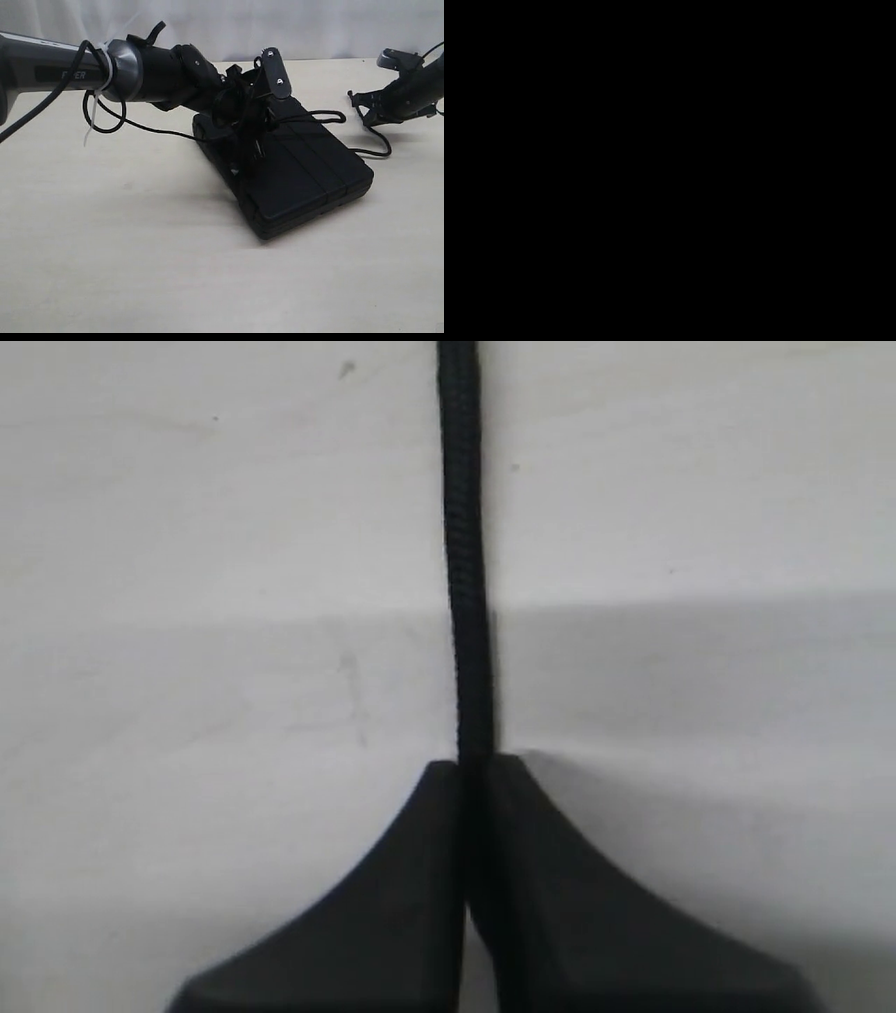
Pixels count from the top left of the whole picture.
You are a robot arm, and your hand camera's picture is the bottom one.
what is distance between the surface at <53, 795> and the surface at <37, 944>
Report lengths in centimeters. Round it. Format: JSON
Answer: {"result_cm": 3}
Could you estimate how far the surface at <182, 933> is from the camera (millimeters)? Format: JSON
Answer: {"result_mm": 135}
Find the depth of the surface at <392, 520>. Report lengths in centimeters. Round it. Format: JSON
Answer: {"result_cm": 13}
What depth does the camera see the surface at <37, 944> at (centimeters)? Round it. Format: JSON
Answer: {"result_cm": 14}
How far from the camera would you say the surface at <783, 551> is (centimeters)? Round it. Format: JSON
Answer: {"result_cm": 11}
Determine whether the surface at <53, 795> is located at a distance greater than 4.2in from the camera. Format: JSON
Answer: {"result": true}
